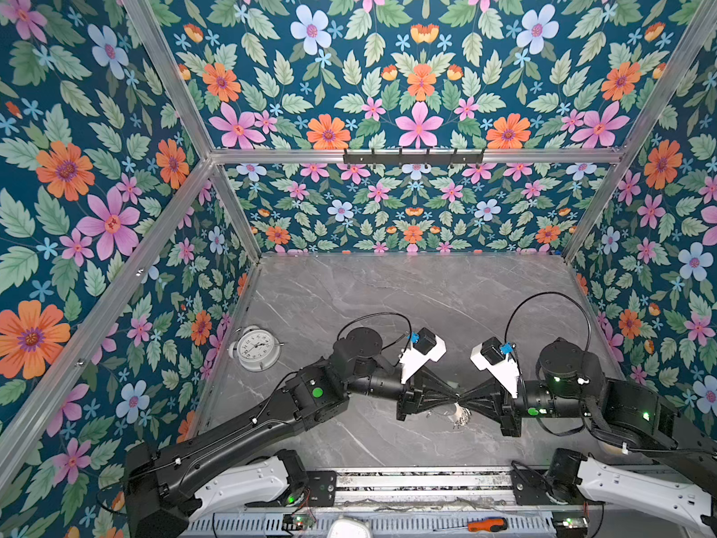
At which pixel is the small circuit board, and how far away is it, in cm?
(288, 519), 72.7 cm
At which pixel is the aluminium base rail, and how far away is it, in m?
(386, 487), 0.769 m
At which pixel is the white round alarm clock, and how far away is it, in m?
(256, 349), 0.942 m
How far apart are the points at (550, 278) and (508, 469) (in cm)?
66.0
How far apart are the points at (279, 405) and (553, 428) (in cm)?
70.1
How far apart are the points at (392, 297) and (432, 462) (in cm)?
50.9
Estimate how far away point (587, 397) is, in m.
0.469
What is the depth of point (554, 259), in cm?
123.0
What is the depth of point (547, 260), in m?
1.227
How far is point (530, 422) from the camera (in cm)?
85.2
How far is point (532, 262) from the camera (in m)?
1.218
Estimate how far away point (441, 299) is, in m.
1.102
